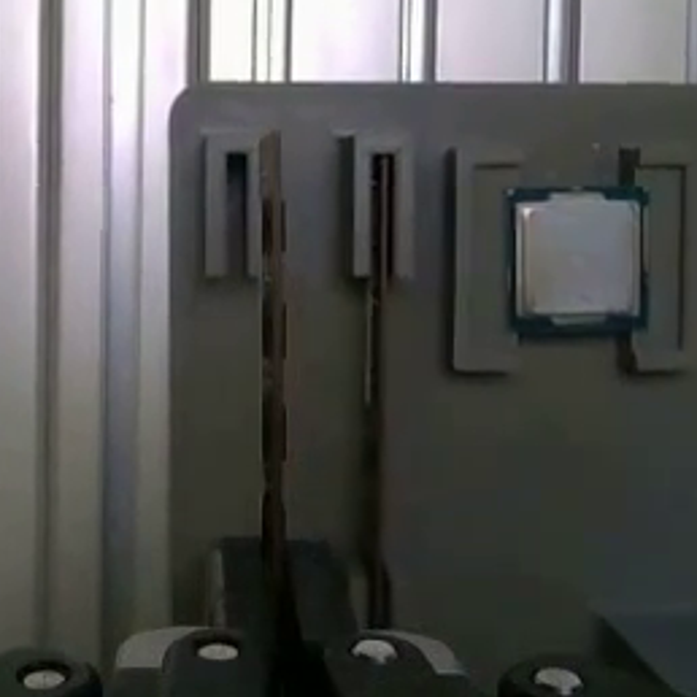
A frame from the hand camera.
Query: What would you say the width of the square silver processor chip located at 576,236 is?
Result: 0.033 m.
